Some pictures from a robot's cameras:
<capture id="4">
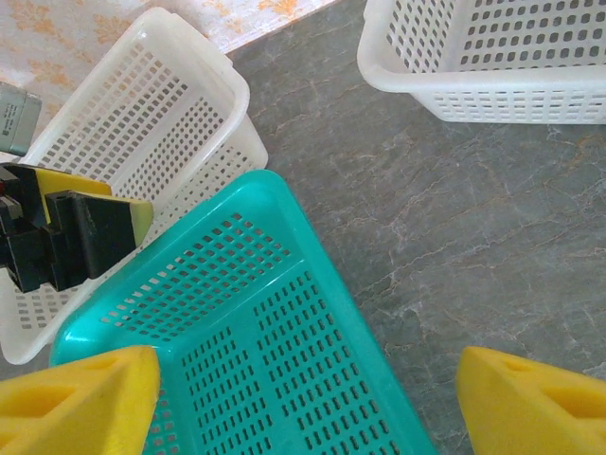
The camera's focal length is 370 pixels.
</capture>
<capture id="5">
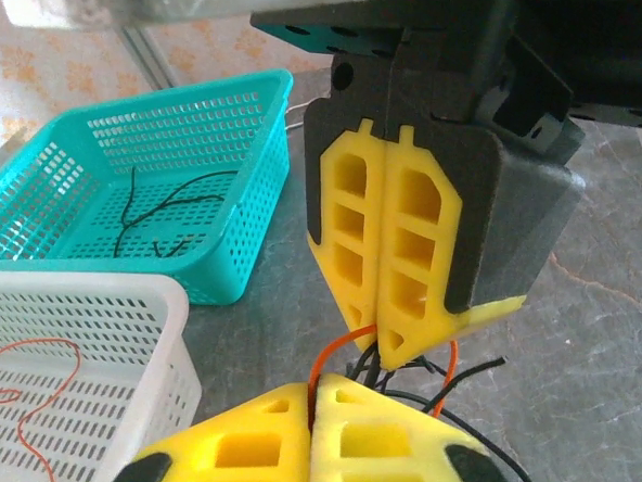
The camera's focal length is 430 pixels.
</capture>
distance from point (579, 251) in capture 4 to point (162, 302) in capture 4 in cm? 34 cm
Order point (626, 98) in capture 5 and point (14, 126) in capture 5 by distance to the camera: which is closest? point (626, 98) in capture 5
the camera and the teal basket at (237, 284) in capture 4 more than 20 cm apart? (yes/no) yes
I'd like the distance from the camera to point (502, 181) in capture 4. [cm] 29 cm
